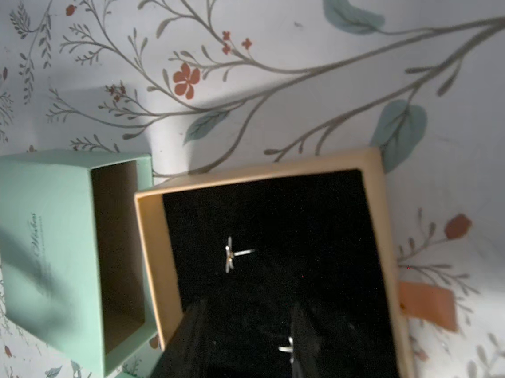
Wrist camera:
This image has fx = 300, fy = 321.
Input: Depth of the tiny silvery-white earring at (245, 252) from the viewer? Answer in a sentence.
Output: Looking through the camera, the tiny silvery-white earring at (245, 252) is about 12.3 cm away.
Input: How far sideways must you move the gripper to be aligned with the tiny silvery-white earring at (245, 252)? Answer in a sentence.
Output: To line the gripper up with the tiny silvery-white earring at (245, 252), it needs to move 0.3 cm to the left.
